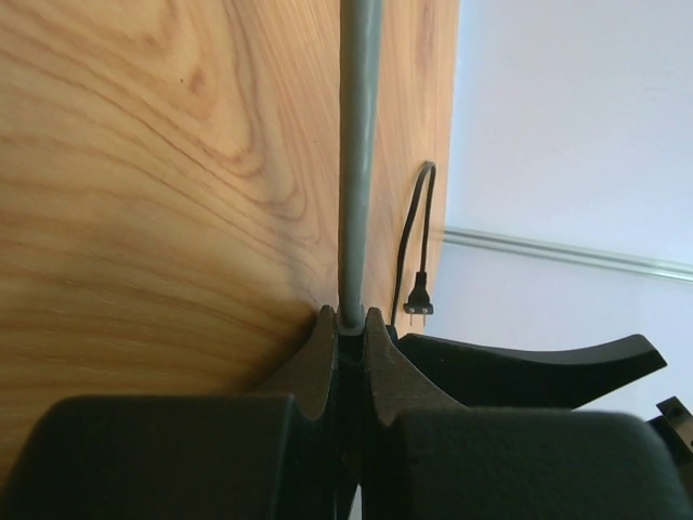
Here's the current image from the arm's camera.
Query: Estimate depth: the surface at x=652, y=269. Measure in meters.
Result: Maybe 0.816 meters.
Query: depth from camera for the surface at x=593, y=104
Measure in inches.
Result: Roughly 19.6 inches from the viewpoint.
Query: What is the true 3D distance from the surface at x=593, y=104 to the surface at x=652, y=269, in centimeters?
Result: That's roughly 48.0 centimeters.
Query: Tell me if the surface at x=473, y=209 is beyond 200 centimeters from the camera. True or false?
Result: False
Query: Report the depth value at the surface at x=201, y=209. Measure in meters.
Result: 0.073 meters from the camera.
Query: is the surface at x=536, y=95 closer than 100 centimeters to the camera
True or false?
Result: True
